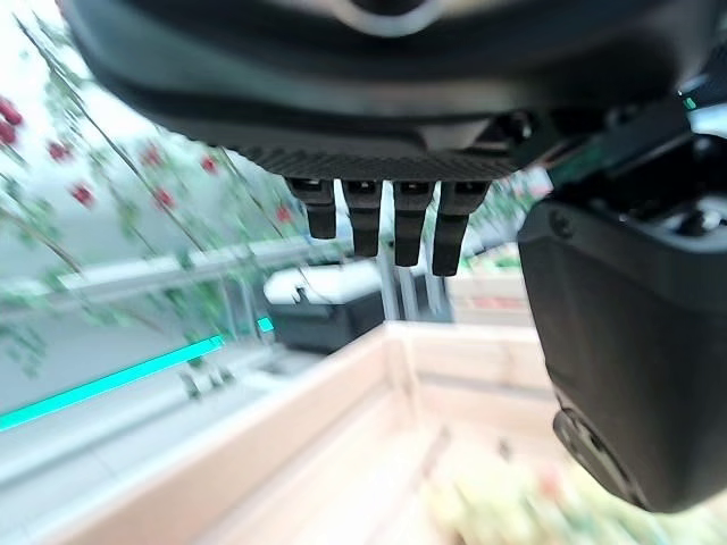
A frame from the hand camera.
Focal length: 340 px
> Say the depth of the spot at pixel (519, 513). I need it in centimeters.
21.9 cm
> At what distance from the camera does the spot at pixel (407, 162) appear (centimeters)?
6.7 cm
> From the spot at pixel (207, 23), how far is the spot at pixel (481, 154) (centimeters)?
4.5 cm
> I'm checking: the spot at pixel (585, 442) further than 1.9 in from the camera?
Yes
